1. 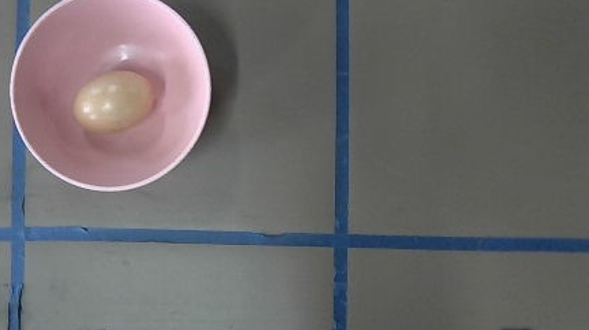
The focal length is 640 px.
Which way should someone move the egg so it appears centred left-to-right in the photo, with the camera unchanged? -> right
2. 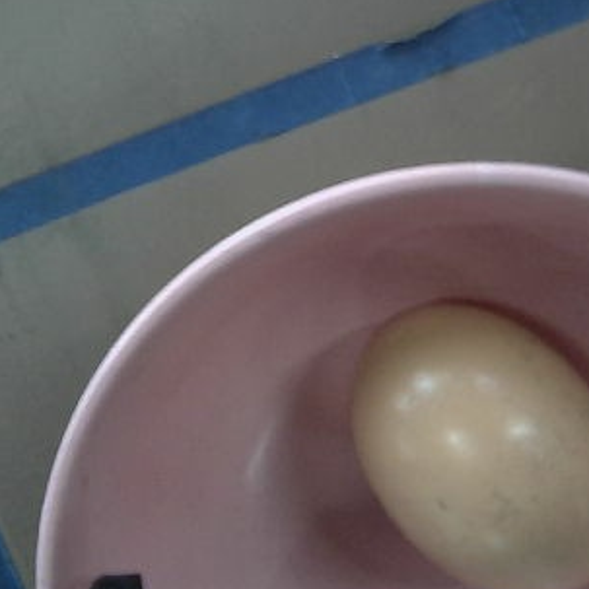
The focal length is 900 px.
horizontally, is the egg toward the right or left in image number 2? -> right
